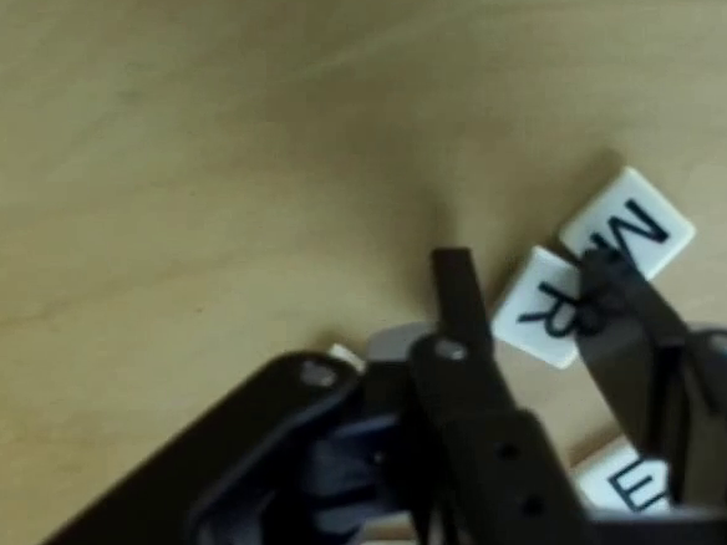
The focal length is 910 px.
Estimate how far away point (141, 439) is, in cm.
18.2
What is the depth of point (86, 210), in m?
0.168
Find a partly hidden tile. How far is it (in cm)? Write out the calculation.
Position in the image: (629, 224)
Endpoints: (592, 199), (663, 269)
Size in the image = √((663 - 592)² + (269 - 199)²) = 100 px
Actual size ≈ 1.9 cm
Depth = focal length × actual size / size in the image = 910 × 1.9 / 100 = 17.3 cm
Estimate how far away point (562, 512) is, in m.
0.087
